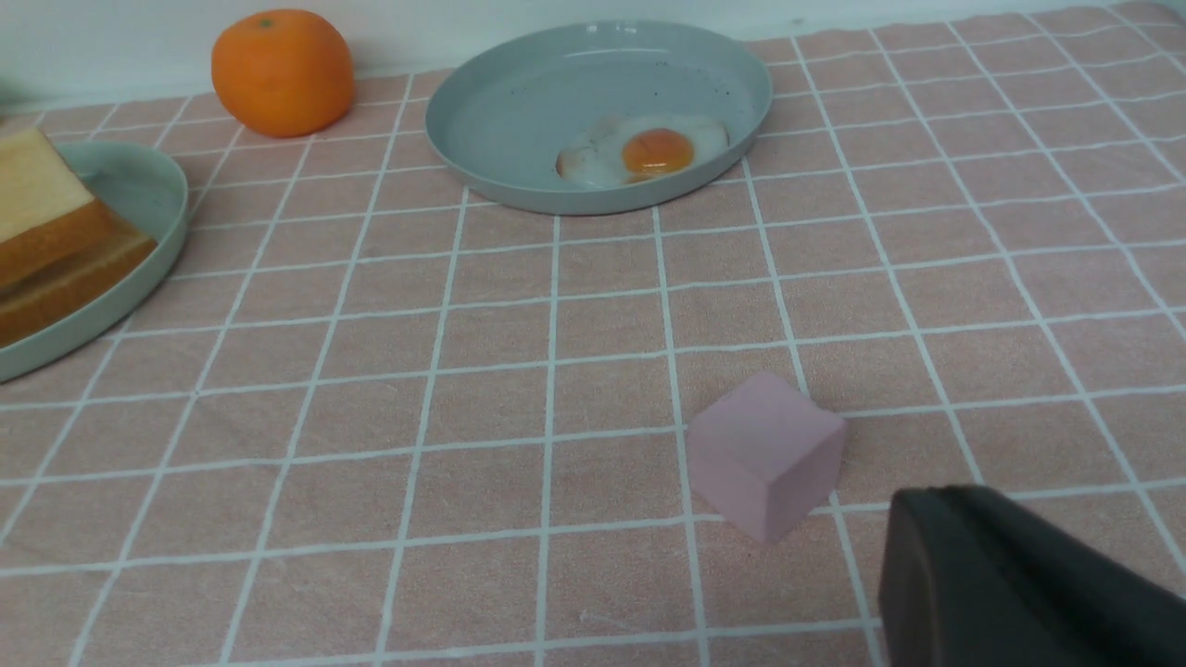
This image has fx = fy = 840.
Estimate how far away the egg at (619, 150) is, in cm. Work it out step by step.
True span ≈ 8.9 cm
Edges: (557, 157), (727, 139)
Span in pixels = √((727 - 557)² + (157 - 139)²) = 171 px
Distance = focal length · true span / span in pixels = 840 · 8.9 / 171 = 43.7 cm
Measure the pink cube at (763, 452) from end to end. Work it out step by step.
True span ≈ 4.7 cm
Edges: (721, 515), (803, 394)
Span in pixels = √((803 - 721)² + (515 - 394)²) = 146 px
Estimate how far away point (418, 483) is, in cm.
29.9
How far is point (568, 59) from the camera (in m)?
0.53
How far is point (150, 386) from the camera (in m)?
0.35
